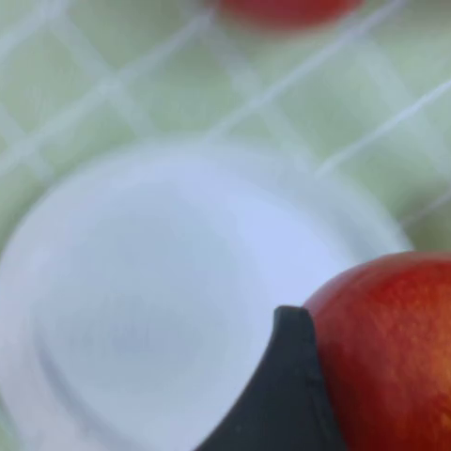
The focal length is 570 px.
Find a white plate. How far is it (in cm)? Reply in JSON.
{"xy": [142, 279], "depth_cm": 26.0}
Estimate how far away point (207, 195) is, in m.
0.249
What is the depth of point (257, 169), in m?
0.238
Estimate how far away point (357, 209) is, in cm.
23.7
